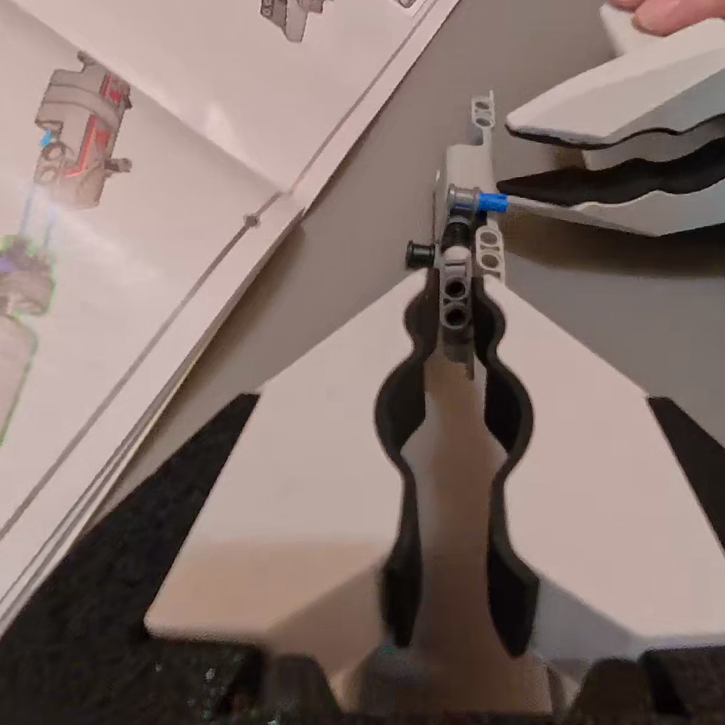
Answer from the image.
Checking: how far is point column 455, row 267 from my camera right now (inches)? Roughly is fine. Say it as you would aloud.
Six inches
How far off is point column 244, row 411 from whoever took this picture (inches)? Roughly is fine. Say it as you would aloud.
Four inches
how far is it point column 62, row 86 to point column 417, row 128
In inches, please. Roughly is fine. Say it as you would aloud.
Four inches
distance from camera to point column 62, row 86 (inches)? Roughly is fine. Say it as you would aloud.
Five inches
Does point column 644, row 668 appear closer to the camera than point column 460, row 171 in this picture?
Yes
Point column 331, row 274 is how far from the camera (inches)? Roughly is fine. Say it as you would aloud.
Seven inches
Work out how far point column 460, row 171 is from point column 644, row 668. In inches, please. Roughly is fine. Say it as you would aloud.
Six inches
